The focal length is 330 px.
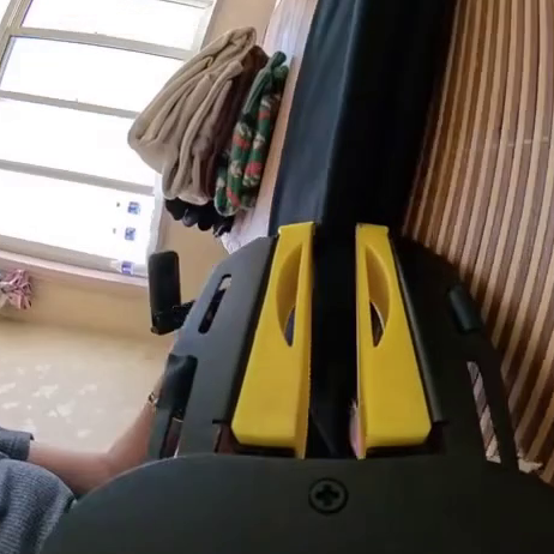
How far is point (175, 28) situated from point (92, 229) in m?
1.17

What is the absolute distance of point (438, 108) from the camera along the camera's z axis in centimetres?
12.8

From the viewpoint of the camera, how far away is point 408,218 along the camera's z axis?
0.15 m

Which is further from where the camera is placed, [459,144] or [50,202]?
[50,202]

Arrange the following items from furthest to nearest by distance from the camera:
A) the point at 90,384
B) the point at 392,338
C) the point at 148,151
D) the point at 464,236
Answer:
the point at 90,384
the point at 148,151
the point at 464,236
the point at 392,338

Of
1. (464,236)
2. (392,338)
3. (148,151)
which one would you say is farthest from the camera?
(148,151)

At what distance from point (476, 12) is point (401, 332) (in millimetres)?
142

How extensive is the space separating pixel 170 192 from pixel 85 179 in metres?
1.33

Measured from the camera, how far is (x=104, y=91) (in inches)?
59.64

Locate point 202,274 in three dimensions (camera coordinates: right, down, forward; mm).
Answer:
(-375, -11, 1669)

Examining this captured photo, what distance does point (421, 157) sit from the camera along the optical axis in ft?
0.46

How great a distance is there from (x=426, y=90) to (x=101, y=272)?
183.1 centimetres

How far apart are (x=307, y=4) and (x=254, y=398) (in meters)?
0.62

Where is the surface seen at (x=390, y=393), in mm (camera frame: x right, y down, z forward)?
(23, 25, 67)

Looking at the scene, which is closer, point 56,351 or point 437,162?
point 437,162

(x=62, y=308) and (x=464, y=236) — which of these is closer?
(x=464, y=236)

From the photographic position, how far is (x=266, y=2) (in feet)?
4.41

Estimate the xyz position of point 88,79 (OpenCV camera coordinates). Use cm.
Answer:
(-106.4, -101.3, 148.7)

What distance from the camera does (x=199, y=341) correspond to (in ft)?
0.27

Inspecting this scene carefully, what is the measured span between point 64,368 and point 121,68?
1.49 m

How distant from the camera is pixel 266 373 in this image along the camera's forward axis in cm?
7.4

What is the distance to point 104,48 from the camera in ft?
4.80

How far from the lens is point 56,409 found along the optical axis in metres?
1.06
